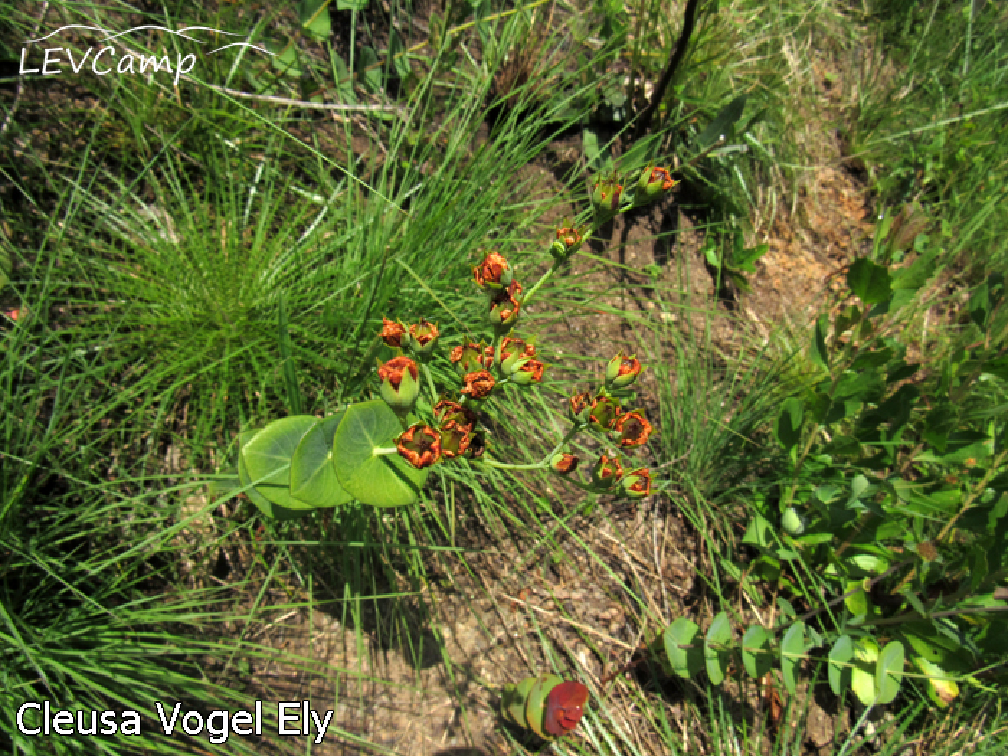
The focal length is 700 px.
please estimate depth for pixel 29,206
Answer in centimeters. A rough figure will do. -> About 29 cm
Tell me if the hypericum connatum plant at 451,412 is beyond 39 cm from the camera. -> Nope
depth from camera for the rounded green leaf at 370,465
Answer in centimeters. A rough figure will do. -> About 20 cm
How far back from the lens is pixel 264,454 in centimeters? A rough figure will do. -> About 21 cm
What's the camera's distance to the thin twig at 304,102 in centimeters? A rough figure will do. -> About 32 cm
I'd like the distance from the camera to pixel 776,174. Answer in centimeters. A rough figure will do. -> About 43 cm
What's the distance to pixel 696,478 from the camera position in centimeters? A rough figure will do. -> About 33 cm
